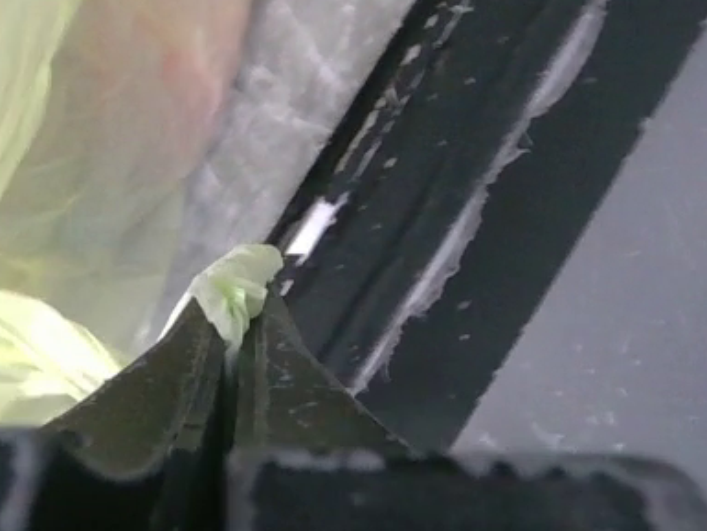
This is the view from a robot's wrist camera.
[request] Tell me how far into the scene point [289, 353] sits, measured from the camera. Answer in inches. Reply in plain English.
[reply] In this image, the depth of point [289, 353] is roughly 4.1 inches.
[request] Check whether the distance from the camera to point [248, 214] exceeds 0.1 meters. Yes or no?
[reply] Yes.
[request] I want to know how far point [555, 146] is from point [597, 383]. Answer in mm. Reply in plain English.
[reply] The direct distance between point [555, 146] and point [597, 383] works out to 117 millimeters.
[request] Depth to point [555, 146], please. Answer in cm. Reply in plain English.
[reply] From the lens, point [555, 146] is about 38.1 centimeters away.
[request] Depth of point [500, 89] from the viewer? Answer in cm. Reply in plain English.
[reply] The camera sees point [500, 89] at a depth of 37.6 centimeters.
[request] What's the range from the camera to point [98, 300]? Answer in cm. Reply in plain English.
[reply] The range from the camera to point [98, 300] is 32.3 centimeters.
